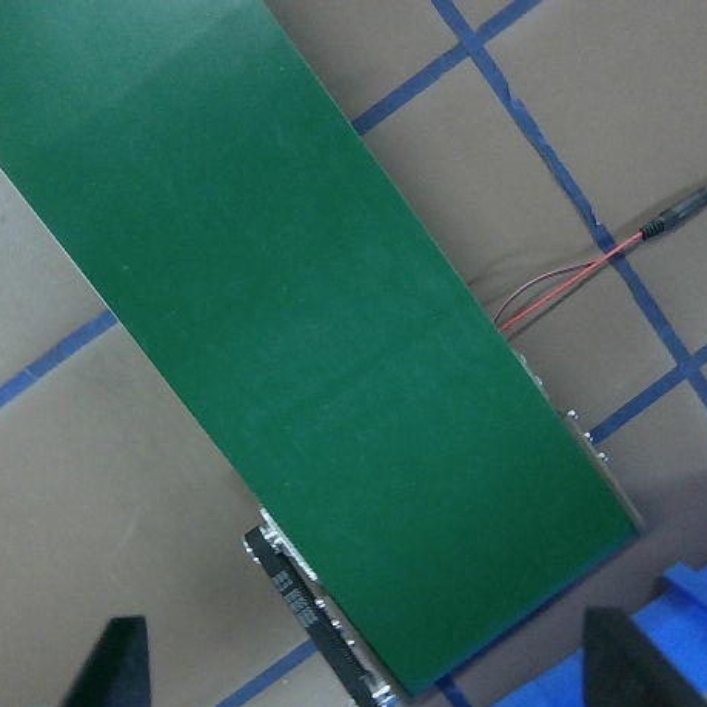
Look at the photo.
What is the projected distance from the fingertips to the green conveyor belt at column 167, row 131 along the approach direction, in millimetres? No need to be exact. Roughly 201 millimeters.
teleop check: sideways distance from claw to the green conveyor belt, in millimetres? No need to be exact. 80 millimeters to the left.
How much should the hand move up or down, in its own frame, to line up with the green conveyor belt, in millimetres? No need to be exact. Moving 151 millimeters up aligns it.
